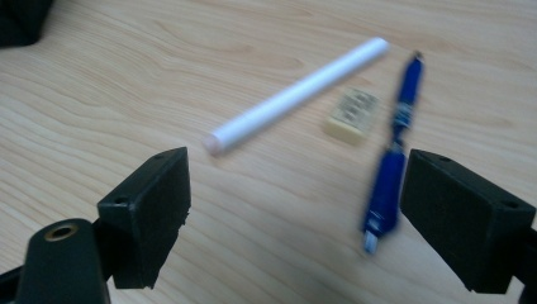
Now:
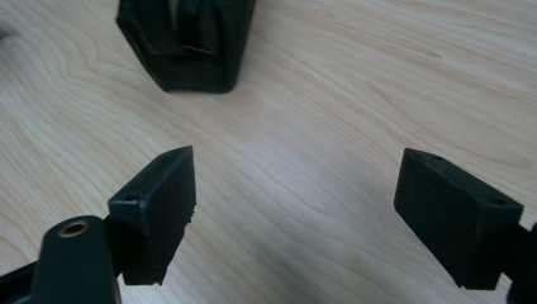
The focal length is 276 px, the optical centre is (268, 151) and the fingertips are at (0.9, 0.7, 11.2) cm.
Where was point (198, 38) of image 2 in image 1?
out of view
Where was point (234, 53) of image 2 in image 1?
[24, 8]
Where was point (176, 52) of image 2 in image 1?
out of view
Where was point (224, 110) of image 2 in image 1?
[30, 57]
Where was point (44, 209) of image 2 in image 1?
out of view
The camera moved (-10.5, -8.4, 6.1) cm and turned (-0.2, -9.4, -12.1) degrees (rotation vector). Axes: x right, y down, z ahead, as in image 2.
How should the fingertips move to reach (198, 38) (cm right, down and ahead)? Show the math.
In image 1: out of view, so can't triangulate
Estimated depth: about 15.5 cm
Right of the camera = (x - centre x) * depth / focal length = (198 - 268) * 15.5 / 276 = -3.9 cm
Down from the camera = (y - centre y) * depth / focal length = (38 - 151) * 15.5 / 276 = -6.3 cm
Offset = (right, down, depth) - fingertips = (-3.9, -6.3, 15.5) - (0.9, 0.7, 11.2) = (-4.8, -7.0, 4.3) cm
If I closed now, would that point be between the fingertips? no
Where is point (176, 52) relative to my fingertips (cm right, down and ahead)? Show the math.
In image 1: out of view, so can't triangulate
Estimated depth: about 16.2 cm
Right of the camera = (x - centre x) * depth / focal length = (176 - 268) * 16.2 / 276 = -5.4 cm
Down from the camera = (y - centre y) * depth / focal length = (52 - 151) * 16.2 / 276 = -5.8 cm
Offset = (right, down, depth) - fingertips = (-5.4, -5.8, 16.2) - (0.9, 0.7, 11.2) = (-6.3, -6.5, 5.0) cm
If I closed now, would that point be between the fingertips? no
